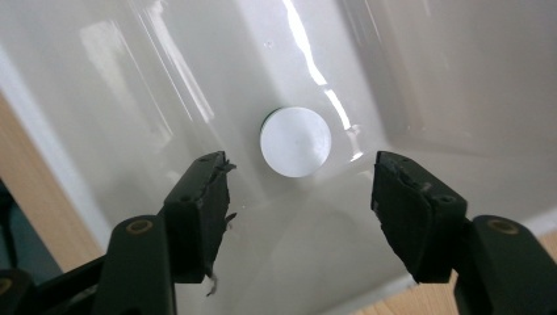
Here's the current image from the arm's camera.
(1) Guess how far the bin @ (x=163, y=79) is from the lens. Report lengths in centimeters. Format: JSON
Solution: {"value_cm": 19.9}
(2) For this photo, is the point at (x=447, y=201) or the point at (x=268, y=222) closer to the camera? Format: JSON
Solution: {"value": "point at (x=447, y=201)"}
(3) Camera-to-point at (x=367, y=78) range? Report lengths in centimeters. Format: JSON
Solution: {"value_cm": 20.8}
